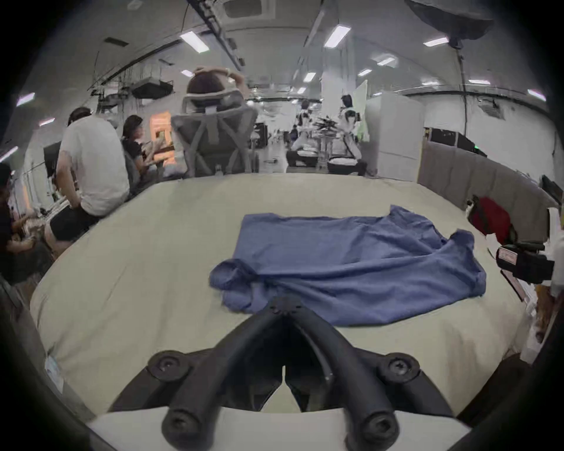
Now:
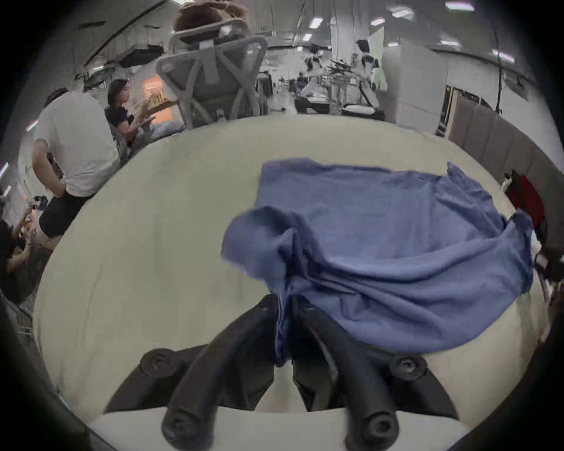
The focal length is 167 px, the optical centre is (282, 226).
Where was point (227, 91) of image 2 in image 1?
[225, 150]
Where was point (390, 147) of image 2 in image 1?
[351, 198]
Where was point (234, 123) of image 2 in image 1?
[228, 178]
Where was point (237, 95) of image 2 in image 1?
[232, 154]
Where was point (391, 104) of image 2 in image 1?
[373, 154]
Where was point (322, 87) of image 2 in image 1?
[312, 139]
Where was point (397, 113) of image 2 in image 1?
[378, 162]
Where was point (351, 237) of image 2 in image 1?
[298, 263]
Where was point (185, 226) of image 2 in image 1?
[190, 252]
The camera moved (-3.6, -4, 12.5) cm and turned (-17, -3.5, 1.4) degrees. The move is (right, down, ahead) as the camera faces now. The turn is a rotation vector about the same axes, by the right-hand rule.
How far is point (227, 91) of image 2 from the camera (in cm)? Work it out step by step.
Match in image 1: (225, 150)
Lens distortion: too large to triangulate
Estimated depth ≈ 65.7 cm
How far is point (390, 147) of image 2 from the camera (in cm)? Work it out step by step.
Match in image 1: (351, 198)
Lens distortion: too large to triangulate
Estimated depth ≈ 42.5 cm
